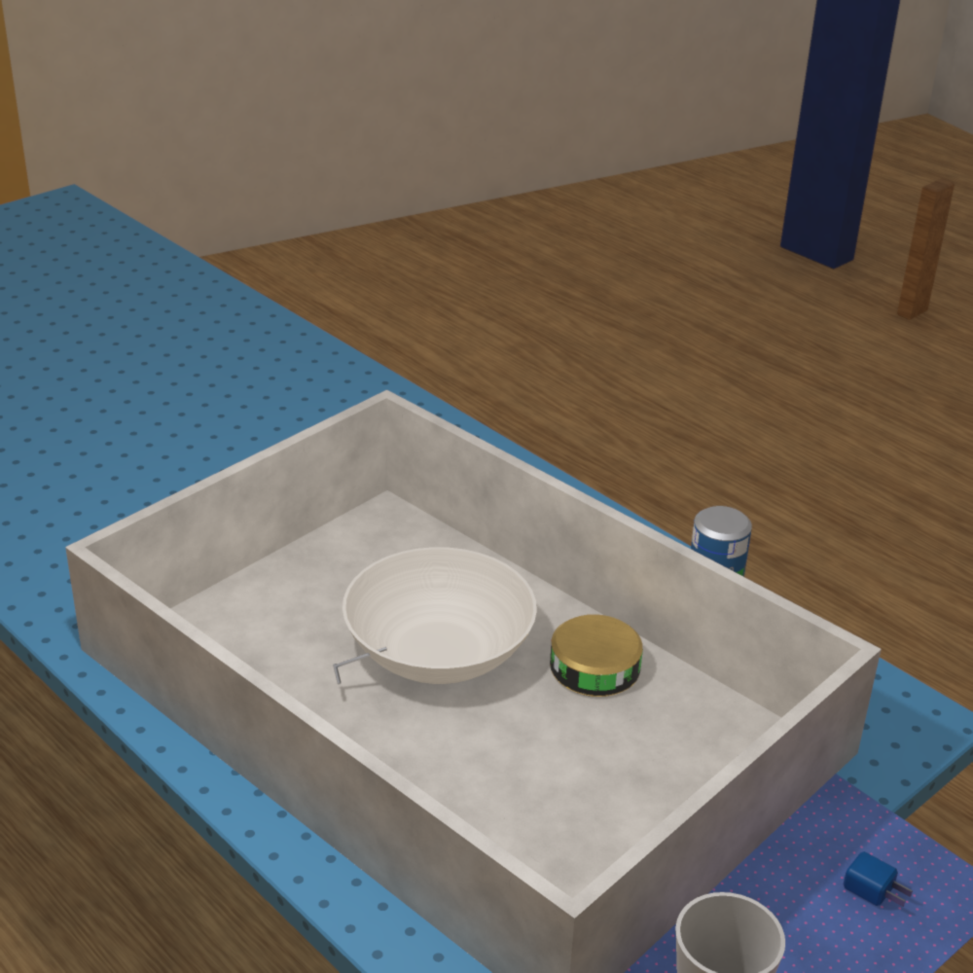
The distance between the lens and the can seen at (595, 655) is 1.40 m.
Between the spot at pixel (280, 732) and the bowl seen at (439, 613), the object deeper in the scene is the bowl seen at (439, 613).
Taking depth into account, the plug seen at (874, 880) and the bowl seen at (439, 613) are 0.49 m apart.
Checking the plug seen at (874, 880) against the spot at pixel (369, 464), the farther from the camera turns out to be the spot at pixel (369, 464).
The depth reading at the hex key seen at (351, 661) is 1.37 m.
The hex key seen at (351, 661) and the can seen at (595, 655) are 0.22 m apart.
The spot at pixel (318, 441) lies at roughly 1.55 m from the camera.
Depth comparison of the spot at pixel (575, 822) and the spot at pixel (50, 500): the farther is the spot at pixel (50, 500).
